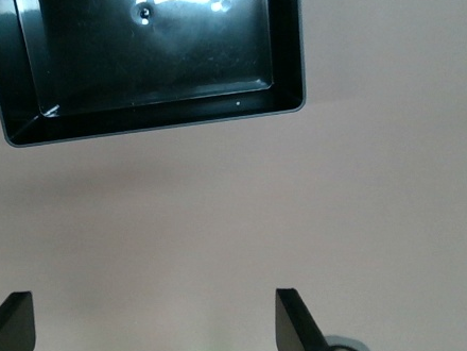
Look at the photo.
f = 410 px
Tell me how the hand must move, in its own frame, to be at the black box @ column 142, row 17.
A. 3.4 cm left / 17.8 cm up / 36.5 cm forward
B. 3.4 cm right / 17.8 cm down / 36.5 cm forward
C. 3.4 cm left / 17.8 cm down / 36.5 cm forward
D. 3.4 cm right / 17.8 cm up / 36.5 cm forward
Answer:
A. 3.4 cm left / 17.8 cm up / 36.5 cm forward
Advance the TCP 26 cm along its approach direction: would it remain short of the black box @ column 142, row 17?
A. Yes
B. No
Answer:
A. Yes
